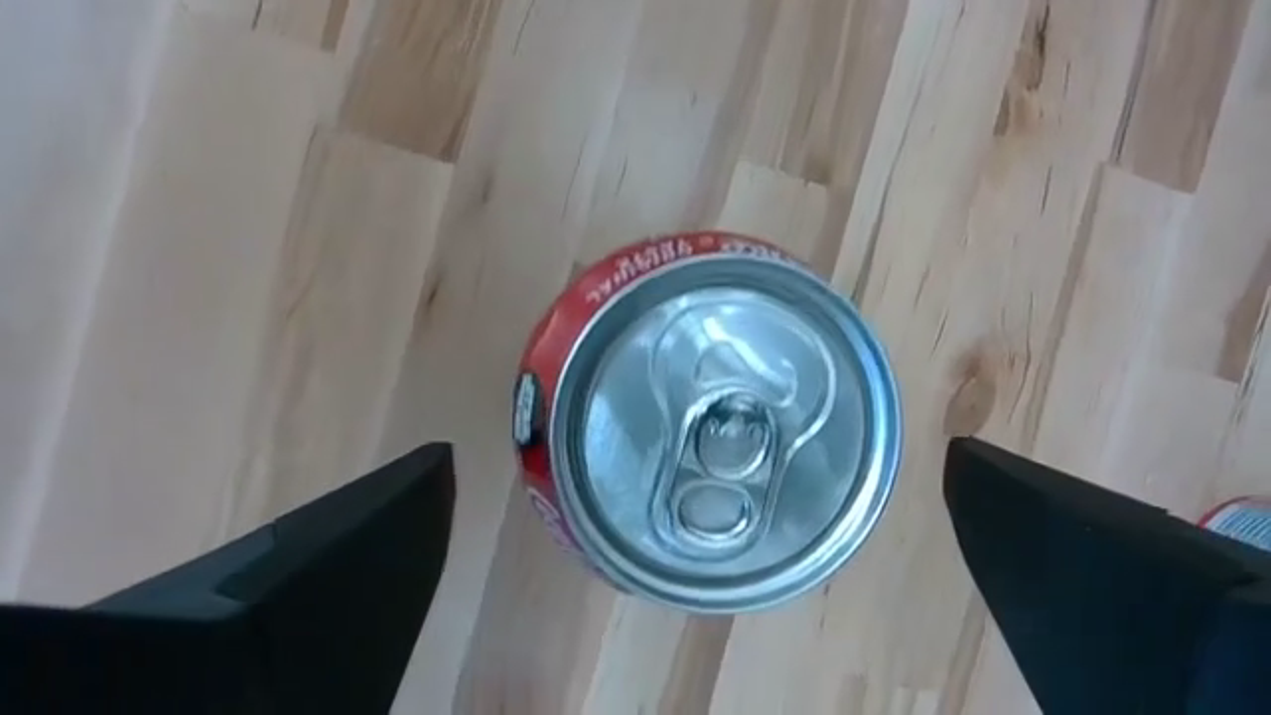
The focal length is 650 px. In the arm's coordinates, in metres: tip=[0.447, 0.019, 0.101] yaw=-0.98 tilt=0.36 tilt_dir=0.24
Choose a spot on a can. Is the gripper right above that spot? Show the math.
Can: at (707, 398)
Spot straight below the gripper: (699, 474)
Gap right in the picture ≈ -0.002 m
Gap up in the picture ≈ 0.013 m
Picture right, in the arm's axes = (cos(yaw), sin(yaw)) = (cos(-0.98), sin(-0.98)) = (0.557, -0.830)
Picture up, in the arm's axes = (-sin(yaw), cos(yaw)) = (0.830, 0.557)
Move = gap right · picture right + gap up · picture up = -0.002 · (0.557, -0.830) + 0.013 · (0.830, 0.557) = (0.010, 0.009) m
New position = tip + move = (0.447, 0.019) + (0.010, 0.009) = (0.457, 0.028) m
Distance to move = √(0.010² + 0.009²) = 0.013 m
Lined up (within 0.02 m)? 0.013 < 0.02, so yes
